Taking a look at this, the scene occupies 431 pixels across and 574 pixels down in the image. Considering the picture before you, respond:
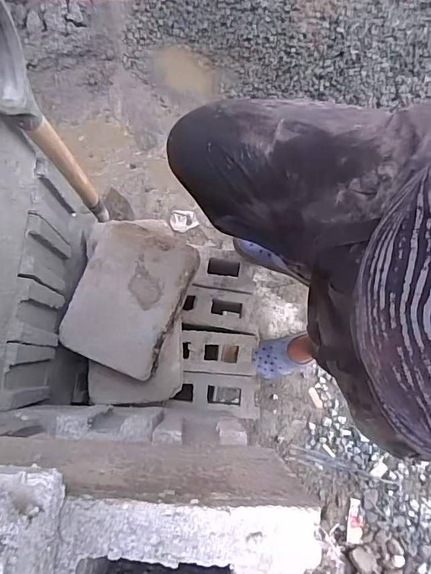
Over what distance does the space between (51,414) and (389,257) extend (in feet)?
1.685

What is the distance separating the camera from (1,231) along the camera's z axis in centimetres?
57.2

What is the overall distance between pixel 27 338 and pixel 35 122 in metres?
0.317

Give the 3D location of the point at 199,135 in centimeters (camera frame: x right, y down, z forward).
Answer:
(-2.2, -20.4, 56.8)

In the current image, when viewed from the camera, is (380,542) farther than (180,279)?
Yes

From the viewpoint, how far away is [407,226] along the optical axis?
0.331 metres

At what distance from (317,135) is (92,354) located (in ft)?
1.764

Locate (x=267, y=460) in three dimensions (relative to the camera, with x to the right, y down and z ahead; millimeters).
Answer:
(42, 141, 344)

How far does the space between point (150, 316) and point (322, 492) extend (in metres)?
0.831

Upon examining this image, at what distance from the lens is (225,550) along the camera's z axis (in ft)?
0.733

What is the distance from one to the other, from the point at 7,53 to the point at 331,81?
1.263m

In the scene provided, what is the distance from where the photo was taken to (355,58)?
145.2cm

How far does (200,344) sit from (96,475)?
0.728 metres

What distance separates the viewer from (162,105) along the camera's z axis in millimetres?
1552

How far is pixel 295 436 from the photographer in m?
1.315

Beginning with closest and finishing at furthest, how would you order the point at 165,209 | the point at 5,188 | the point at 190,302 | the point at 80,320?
the point at 5,188, the point at 80,320, the point at 190,302, the point at 165,209

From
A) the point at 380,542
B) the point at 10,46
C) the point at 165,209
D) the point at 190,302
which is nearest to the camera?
the point at 10,46

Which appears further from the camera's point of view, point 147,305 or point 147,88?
point 147,88

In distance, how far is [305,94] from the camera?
4.961 feet

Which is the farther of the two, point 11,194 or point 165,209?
point 165,209

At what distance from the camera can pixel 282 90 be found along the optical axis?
1512 mm

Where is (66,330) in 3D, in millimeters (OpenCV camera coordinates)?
(-278, 81, 788)

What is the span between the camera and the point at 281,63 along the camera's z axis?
4.845ft
